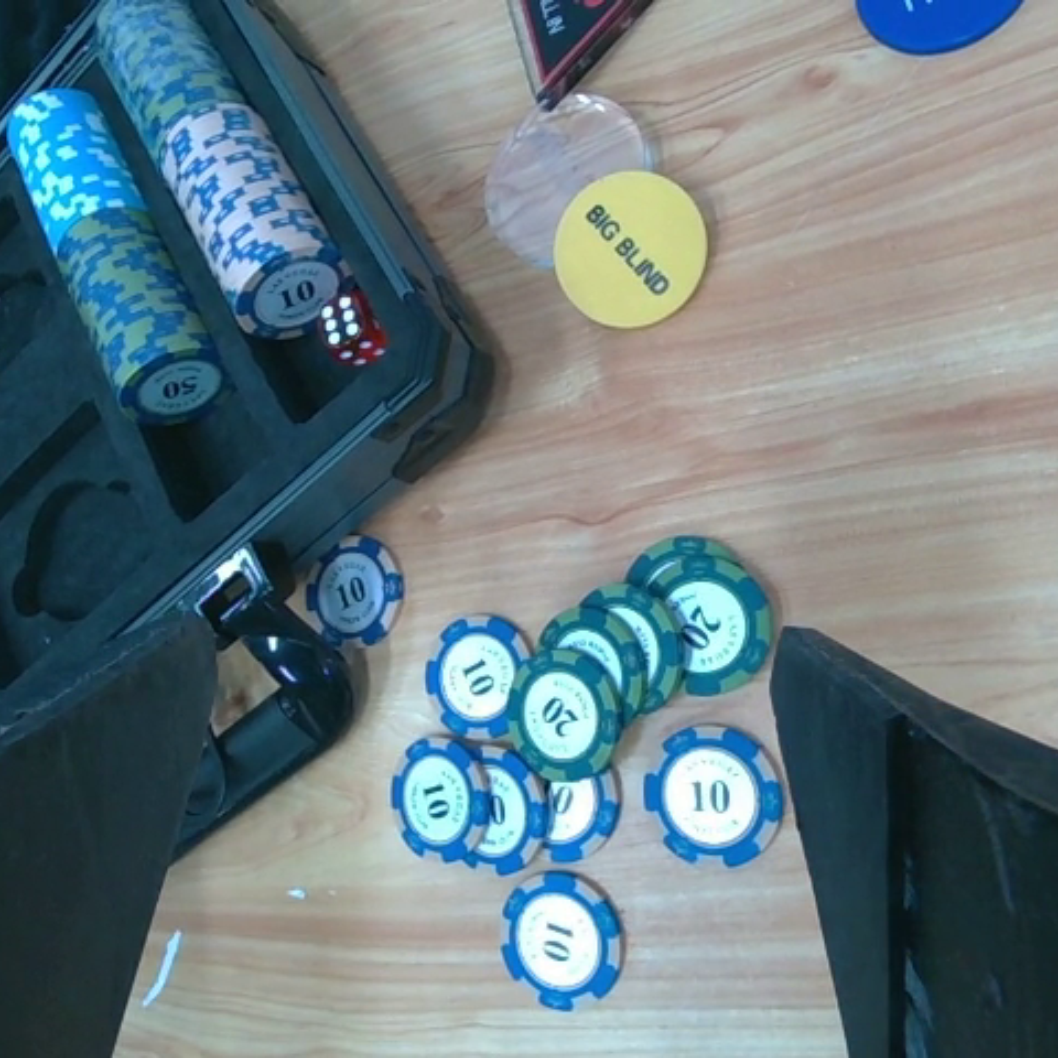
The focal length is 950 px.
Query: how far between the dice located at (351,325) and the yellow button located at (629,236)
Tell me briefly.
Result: About 9.0 cm.
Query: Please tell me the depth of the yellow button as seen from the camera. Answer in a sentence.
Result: That's 29.2 cm.
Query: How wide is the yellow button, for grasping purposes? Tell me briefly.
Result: 4.7 cm
